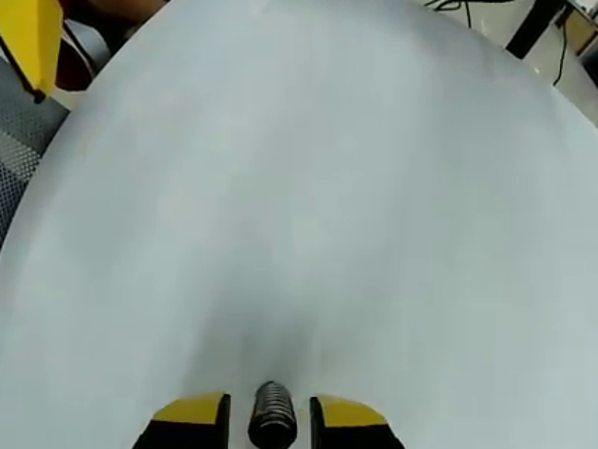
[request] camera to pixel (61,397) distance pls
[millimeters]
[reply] 109 millimeters
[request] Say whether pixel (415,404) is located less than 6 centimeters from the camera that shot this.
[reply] No
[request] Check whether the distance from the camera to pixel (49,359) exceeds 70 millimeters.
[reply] Yes
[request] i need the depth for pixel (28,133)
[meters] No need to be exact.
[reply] 0.15 meters
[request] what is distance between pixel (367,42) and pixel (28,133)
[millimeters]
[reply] 286 millimeters
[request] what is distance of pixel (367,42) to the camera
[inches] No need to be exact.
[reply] 9 inches
